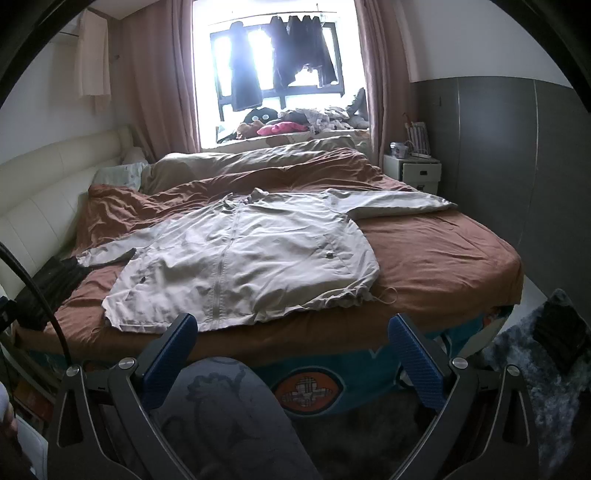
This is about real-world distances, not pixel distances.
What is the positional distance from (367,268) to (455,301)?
0.17m

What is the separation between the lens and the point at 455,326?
0.32 metres

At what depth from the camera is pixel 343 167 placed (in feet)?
3.55

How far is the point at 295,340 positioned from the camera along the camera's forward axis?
0.31 m

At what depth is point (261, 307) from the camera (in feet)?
1.06

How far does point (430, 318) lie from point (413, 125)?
1.94m

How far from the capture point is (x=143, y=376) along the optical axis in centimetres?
6.0

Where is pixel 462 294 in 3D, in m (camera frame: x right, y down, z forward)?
(0.291, 0.081, 0.310)

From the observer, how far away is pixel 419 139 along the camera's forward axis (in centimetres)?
163.8

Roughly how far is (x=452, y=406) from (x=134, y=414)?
0.300 ft

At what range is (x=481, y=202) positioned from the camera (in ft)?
4.19

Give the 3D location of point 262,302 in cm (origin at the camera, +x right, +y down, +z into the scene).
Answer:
(-4.4, 8.0, 32.5)

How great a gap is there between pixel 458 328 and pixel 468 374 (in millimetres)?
385

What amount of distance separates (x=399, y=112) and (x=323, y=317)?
197.1cm

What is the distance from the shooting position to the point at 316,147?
131.5cm

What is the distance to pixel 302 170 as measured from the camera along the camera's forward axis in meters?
1.10

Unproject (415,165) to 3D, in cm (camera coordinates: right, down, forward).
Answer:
(96.8, -64.5, 154.9)
